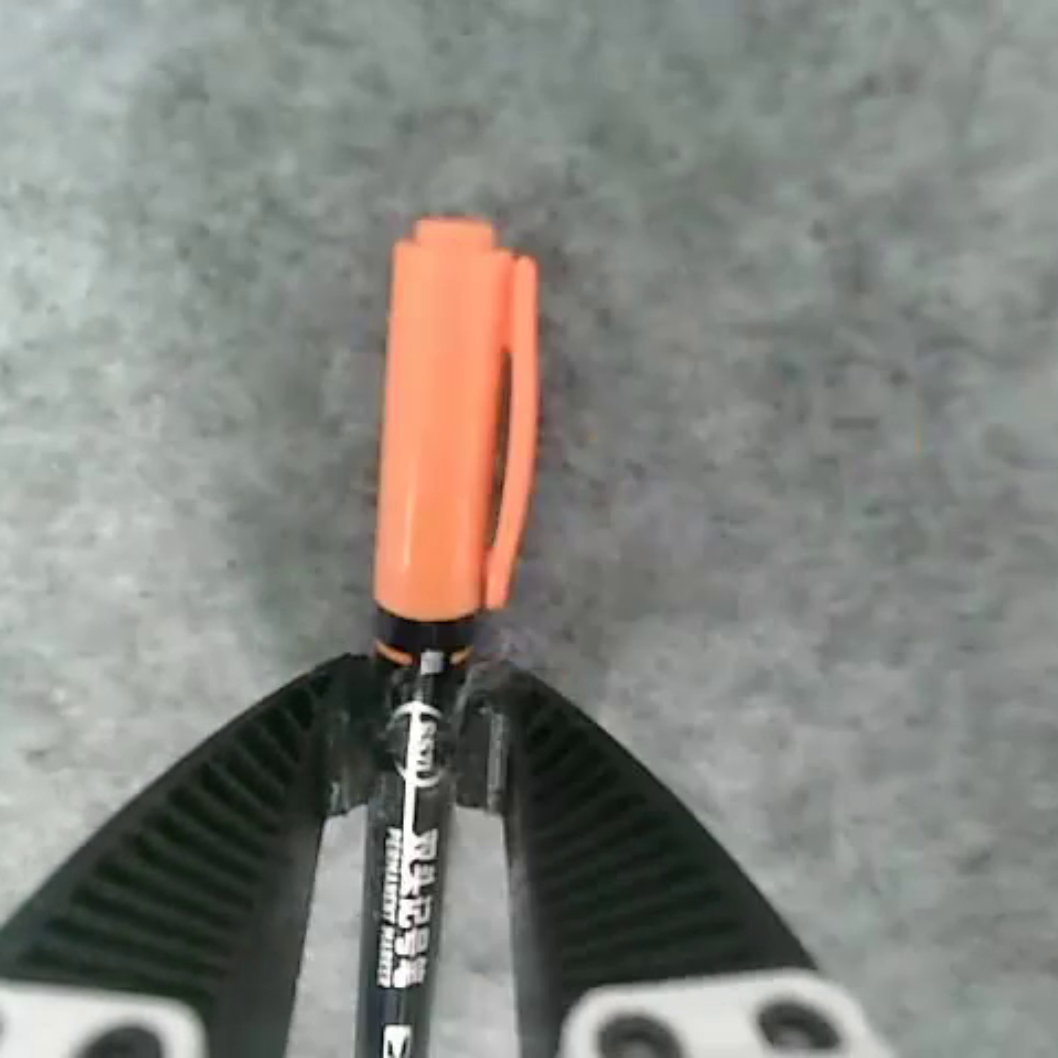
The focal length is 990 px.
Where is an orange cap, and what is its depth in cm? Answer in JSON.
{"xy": [463, 292], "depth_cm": 9.6}
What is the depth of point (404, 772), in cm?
11.3
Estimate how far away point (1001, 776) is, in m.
0.12
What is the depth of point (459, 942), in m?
0.14
